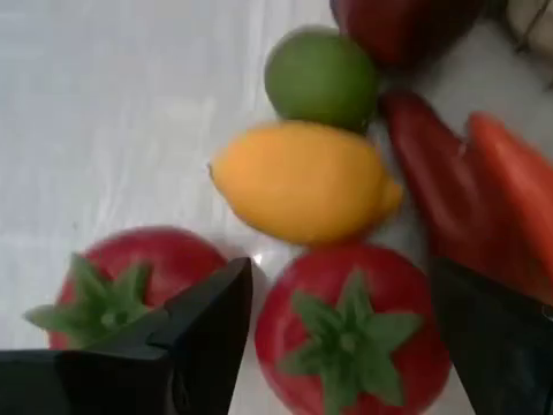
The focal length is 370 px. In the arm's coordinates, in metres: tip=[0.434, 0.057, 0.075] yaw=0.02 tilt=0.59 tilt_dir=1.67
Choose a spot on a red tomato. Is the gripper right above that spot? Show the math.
Red tomato: pixel (350, 334)
Where the gripper would land: (338, 279)
Gap right in the image ≈ 0.004 m
Gap up in the image ≈ -0.017 m
Image right, in the arm's axes = (cos(yaw), sin(yaw)) = (cos(0.02), sin(0.02)) = (1.000, 0.020)
Image up, in the arm's axes = (-sin(yaw), cos(yaw)) = (-0.020, 1.000)
Move = gap right × image right + gap up × image up = 0.004 × (1.000, 0.020) + (-0.017) × (-0.020, 1.000) = (0.004, -0.017) m
New position = tip + move = (0.434, 0.057) + (0.004, -0.017) = (0.438, 0.040) m
Distance to move = √(0.004² + (-0.017)²) = 0.017 m
Lined up (within 0.02 m)? 0.017 < 0.02, so yes
